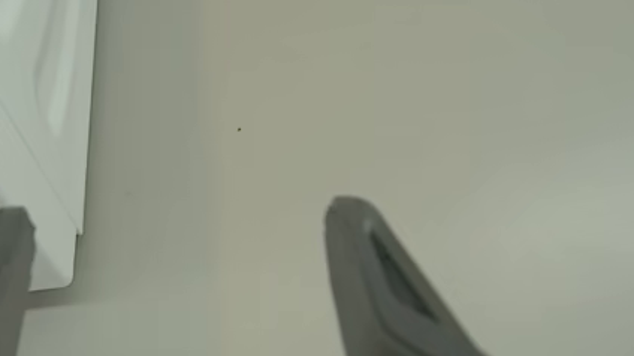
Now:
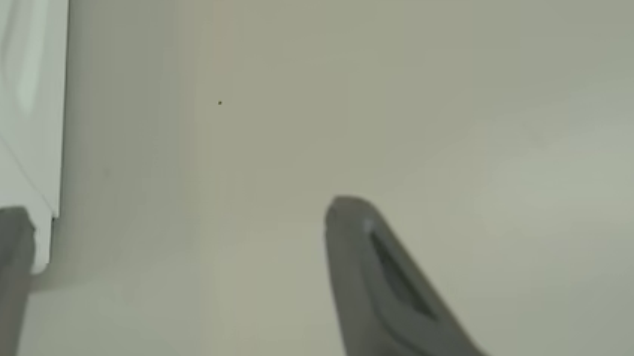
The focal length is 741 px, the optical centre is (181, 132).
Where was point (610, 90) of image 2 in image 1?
[619, 128]
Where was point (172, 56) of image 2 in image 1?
[194, 83]
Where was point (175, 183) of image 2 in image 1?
[195, 205]
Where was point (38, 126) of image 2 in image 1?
[65, 146]
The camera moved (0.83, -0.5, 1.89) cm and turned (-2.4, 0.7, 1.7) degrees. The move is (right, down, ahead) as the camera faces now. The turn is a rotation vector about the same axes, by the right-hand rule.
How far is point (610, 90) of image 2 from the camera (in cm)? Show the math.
Same point in image 1: (619, 128)
Lens distortion: small
Corrected for the turn = (619, 128) rotated by (2.4, -0.7, -1.7) degrees = (607, 84)
Shift in y = 84 - 90 = -6 px, too small to triangulate
Depth by eye ≈ 48.1 cm
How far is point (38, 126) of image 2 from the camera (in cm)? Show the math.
Same point in image 1: (65, 146)
Lens distortion: small
Corrected for the turn = (65, 146) rotated by (2.4, -0.7, -1.7) degrees = (56, 119)
Shift in x = 56 - 38 = 18 px
Pixels from centre = 56 - 181 = -125 px
Depth = (focal length × move right - pixels from centre × move ahead) / shift = (741 × 0.83 - (-125) × 1.89) / 18 = (615.03 - (-236.25)) / 18 = 851.28 / 18 = 47.3 cm
